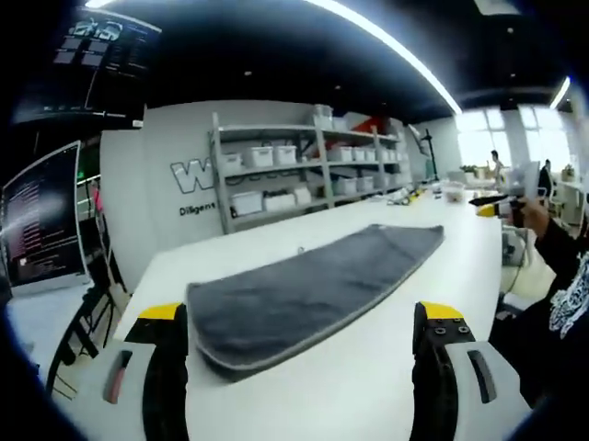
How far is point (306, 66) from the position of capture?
2282mm

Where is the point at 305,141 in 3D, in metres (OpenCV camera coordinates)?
(0.120, -1.399, 3.296)

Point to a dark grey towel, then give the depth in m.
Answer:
[304,289], 0.379 m

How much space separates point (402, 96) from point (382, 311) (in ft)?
15.977

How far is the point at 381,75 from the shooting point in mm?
2624

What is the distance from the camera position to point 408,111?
4207 millimetres

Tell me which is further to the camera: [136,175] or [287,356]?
[136,175]

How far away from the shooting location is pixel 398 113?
14.206ft

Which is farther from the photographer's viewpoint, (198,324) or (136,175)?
(136,175)

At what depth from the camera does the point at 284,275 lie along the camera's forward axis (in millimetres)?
461

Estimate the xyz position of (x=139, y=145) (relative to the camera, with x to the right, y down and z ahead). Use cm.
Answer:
(-212.5, -100.3, 183.0)

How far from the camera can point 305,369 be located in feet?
0.607

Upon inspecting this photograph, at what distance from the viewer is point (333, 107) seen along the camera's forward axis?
3.737m

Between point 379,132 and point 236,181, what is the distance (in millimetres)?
3913

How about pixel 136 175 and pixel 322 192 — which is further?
pixel 322 192

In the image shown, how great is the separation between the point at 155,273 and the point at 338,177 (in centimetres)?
363.2

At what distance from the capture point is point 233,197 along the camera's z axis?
93.39 inches

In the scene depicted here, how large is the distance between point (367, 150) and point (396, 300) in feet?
11.897

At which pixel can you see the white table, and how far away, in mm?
[367,368], 167 mm
